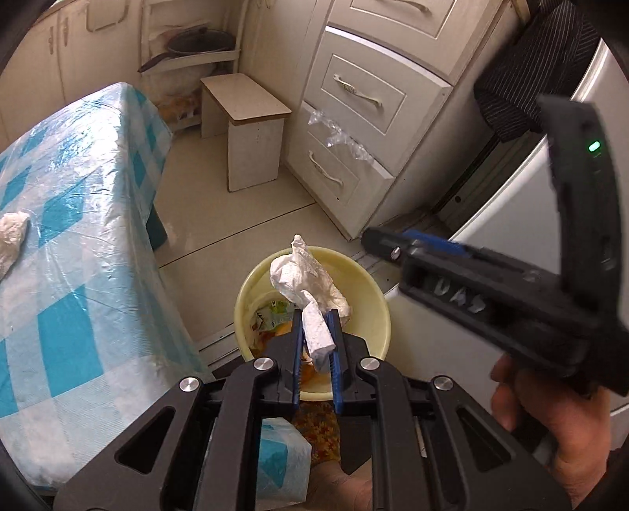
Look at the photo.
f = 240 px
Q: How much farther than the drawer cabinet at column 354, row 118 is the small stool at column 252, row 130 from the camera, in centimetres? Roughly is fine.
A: 11 cm
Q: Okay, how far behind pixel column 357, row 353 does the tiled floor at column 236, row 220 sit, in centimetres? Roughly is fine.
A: 57 cm
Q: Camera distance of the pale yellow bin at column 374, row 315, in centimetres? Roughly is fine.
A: 35 cm
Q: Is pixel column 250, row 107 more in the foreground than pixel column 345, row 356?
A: no
